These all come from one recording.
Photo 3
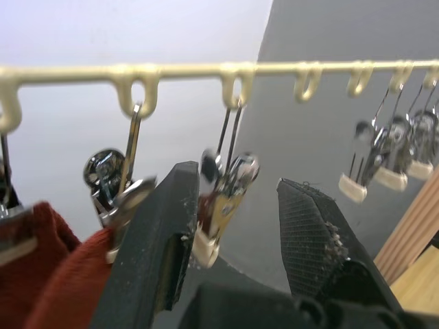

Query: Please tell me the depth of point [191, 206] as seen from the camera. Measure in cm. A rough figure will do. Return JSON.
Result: {"value_cm": 7}
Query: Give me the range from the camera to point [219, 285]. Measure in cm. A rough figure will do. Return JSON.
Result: {"value_cm": 5}
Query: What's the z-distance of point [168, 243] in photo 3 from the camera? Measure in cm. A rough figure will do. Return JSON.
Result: {"value_cm": 6}
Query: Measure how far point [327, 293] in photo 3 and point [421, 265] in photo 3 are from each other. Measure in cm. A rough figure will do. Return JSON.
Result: {"value_cm": 50}
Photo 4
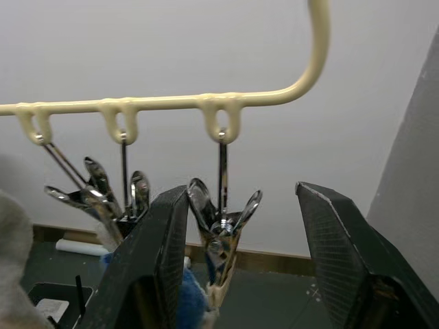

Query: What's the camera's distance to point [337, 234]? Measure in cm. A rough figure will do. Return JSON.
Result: {"value_cm": 7}
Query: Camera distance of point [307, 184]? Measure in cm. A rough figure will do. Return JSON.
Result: {"value_cm": 10}
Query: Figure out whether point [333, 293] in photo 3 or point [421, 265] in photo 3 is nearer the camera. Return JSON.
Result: {"value": "point [333, 293] in photo 3"}
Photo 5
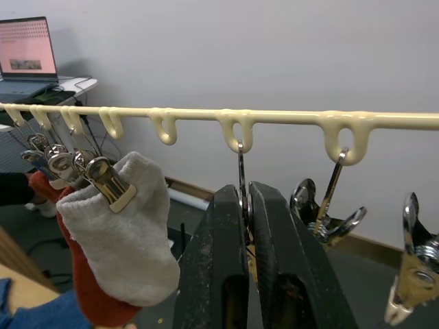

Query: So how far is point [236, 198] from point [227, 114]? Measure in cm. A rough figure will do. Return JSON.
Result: {"value_cm": 3}
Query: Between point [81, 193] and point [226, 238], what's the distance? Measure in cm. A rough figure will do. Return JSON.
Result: {"value_cm": 13}
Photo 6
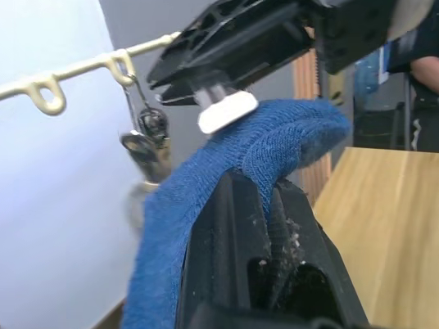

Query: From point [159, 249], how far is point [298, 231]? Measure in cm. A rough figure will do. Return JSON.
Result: {"value_cm": 5}
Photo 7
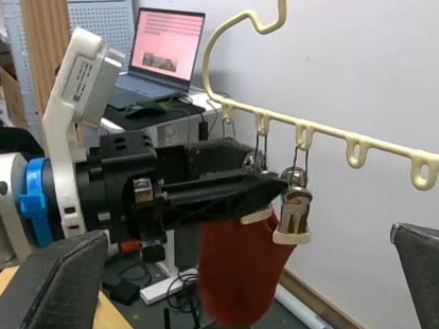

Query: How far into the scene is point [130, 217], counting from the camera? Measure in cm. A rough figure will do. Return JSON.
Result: {"value_cm": 21}
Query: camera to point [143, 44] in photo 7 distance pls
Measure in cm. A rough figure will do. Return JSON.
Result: {"value_cm": 146}
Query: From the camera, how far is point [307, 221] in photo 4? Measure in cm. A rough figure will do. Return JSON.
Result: {"value_cm": 10}
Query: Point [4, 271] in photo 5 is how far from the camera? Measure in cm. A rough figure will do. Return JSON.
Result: {"value_cm": 35}
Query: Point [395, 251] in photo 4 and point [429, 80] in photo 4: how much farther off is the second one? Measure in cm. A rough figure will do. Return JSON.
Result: {"value_cm": 61}
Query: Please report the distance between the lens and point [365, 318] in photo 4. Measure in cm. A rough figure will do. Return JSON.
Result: {"value_cm": 6}
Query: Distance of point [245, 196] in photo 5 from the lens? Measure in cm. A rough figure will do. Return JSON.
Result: {"value_cm": 10}
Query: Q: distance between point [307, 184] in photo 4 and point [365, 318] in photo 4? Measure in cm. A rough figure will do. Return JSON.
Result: {"value_cm": 5}
